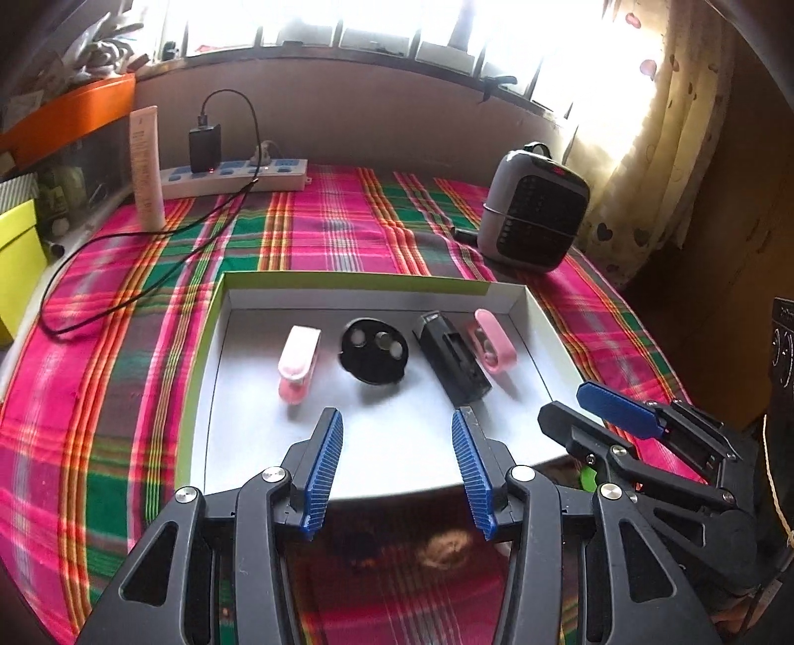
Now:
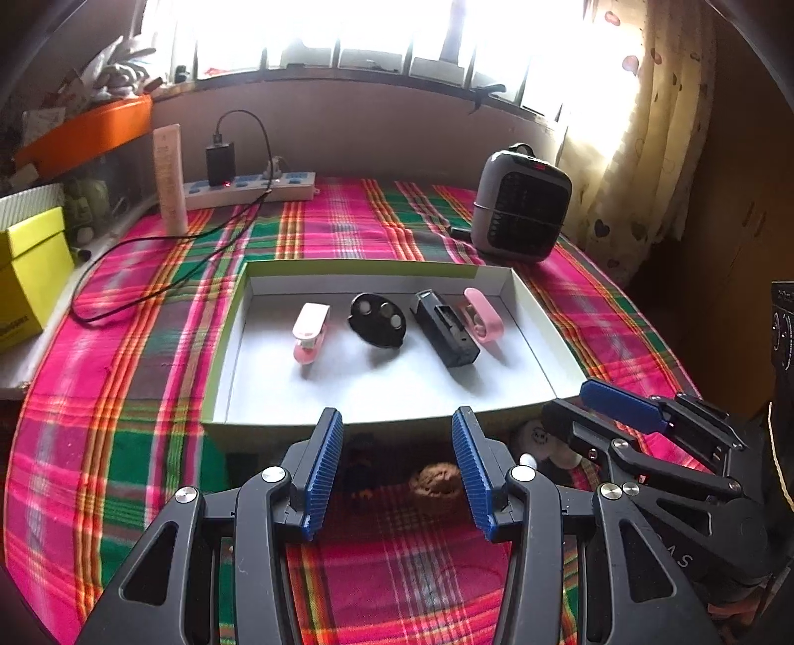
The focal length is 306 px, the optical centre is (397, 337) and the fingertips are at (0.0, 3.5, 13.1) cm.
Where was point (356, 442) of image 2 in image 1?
[357, 510]
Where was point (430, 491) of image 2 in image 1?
[439, 562]
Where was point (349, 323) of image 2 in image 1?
[342, 357]
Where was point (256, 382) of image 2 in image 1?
[237, 422]
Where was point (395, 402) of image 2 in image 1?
[396, 450]
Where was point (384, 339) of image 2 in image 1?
[384, 376]
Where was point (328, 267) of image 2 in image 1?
[319, 279]
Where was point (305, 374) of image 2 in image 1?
[292, 415]
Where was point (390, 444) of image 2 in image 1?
[394, 504]
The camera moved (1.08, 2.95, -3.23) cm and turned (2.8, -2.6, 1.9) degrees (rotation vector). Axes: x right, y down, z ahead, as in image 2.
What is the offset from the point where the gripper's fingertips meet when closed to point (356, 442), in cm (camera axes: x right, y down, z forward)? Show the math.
Match in image 1: (357, 510)
Lens distortion: too large to triangulate
Depth by eye ≈ 15.0 cm
Right of the camera ≈ -2.1 cm
Down from the camera ≈ 5.4 cm
Offset = (right, down, depth) − fingertips = (-2.1, 5.4, 15.0) − (0.0, 3.5, 13.1) = (-2.1, 1.9, 1.9) cm
Is that point where the fingertips would close? no
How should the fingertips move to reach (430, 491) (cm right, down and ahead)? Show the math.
Match in image 1: (439, 562)
Lens distortion: too large to triangulate
Depth by eye ≈ 13.4 cm
Right of the camera ≈ 1.6 cm
Down from the camera ≈ 7.4 cm
Offset = (right, down, depth) − fingertips = (1.6, 7.4, 13.4) − (0.0, 3.5, 13.1) = (1.6, 3.9, 0.3) cm
Is that point where the fingertips would close? no
